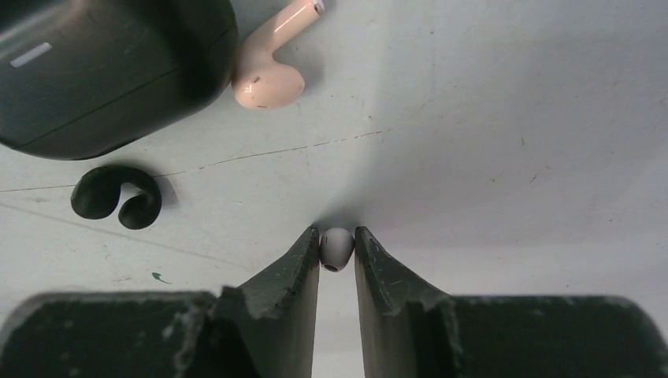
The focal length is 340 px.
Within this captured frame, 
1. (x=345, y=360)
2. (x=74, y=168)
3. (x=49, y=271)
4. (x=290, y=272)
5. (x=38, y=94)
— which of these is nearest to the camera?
(x=38, y=94)

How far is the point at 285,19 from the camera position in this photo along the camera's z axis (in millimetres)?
80

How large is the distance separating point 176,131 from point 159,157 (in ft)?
0.046

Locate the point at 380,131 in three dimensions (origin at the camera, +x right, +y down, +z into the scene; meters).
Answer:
(0.014, -0.019, 0.111)

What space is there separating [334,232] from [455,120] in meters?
0.065

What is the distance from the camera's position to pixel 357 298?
0.204m

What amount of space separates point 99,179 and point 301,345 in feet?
0.273

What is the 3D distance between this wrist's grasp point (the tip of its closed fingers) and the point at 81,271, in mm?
124

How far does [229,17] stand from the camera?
0.070m

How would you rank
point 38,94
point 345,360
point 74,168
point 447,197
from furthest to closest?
point 345,360
point 447,197
point 74,168
point 38,94

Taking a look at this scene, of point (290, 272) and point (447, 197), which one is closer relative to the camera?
point (290, 272)

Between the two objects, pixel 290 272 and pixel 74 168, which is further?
pixel 74 168

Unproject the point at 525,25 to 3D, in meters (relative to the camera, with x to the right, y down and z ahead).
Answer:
(0.049, -0.043, 0.088)

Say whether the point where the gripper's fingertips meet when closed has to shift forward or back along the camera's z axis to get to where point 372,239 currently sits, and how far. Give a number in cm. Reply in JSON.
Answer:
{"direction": "back", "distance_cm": 2.7}

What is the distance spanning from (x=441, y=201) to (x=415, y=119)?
1.82 inches

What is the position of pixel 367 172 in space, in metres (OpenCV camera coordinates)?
(0.011, -0.006, 0.124)

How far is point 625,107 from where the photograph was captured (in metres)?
0.110

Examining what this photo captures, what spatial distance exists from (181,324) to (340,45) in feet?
0.252

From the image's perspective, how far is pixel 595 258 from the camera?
0.187 meters

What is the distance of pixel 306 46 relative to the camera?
88mm

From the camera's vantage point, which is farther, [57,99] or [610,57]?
[610,57]

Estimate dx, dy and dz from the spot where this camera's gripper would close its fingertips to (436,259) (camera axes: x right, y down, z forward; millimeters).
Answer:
(52, 18, 26)

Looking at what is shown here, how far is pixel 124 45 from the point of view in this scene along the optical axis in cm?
6.3

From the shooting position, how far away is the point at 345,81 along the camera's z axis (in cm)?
9.7

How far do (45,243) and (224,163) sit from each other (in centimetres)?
9.5

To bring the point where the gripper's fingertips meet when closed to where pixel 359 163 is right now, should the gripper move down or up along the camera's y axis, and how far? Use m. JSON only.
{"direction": "up", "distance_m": 0.027}

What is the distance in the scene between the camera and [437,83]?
0.325ft
